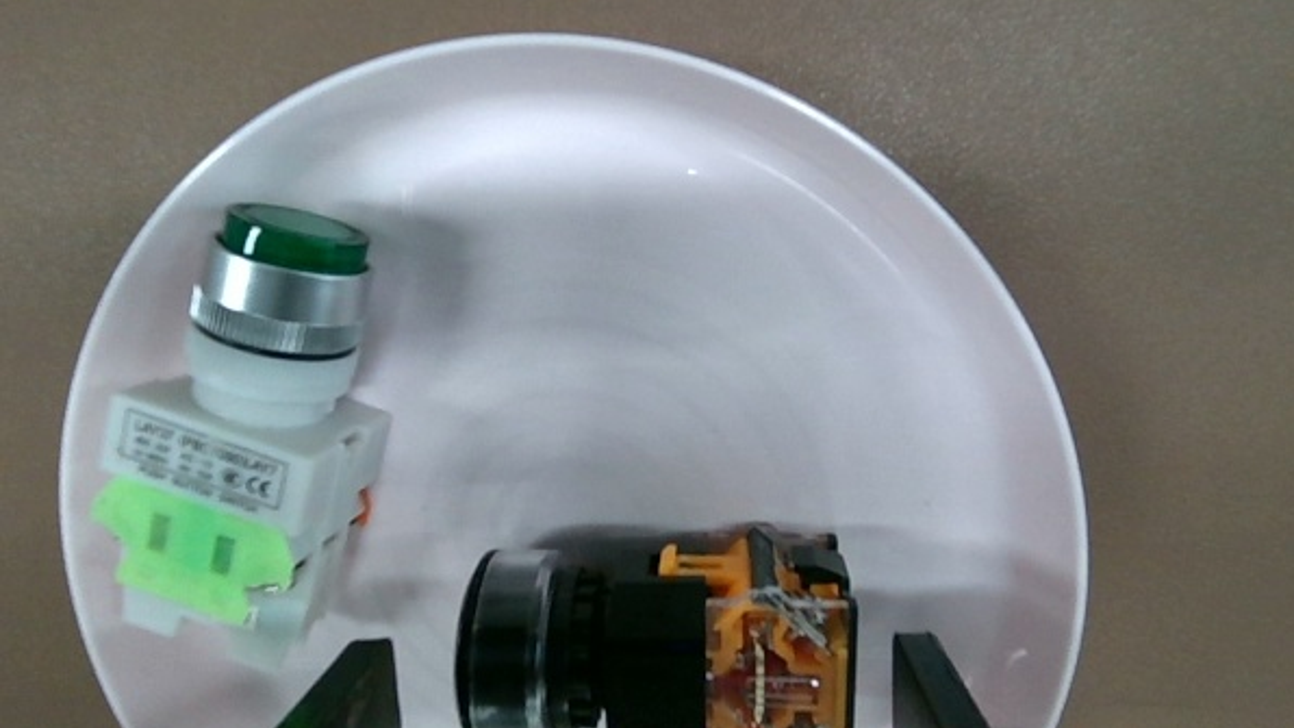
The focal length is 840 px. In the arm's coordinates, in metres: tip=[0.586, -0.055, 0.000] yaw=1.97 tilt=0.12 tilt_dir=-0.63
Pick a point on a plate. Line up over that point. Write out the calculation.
Plate: at (667, 303)
Going straight down, the gripper lands at: (644, 650)
Error right in the picture: about 0.005 m
Error up in the picture: about 0.068 m
Picture right, in the arm's axes = (cos(yaw), sin(yaw)) = (cos(1.97), sin(1.97)) = (-0.389, 0.921)
Picture up, in the arm's axes = (-sin(yaw), cos(yaw)) = (-0.921, -0.389)
Move = error right * picture right + error up * picture up = 0.005 * (-0.389, 0.921) + 0.068 * (-0.921, -0.389) = (-0.065, -0.022) m
Target = tip + move = (0.586, -0.055) + (-0.065, -0.022) = (0.521, -0.077) m
Distance to move = sqrt((-0.065)^2 + (-0.022)^2) = 0.069 m
Lined up before moving (within 0.02 m)? 0.069 >= 0.02, so no
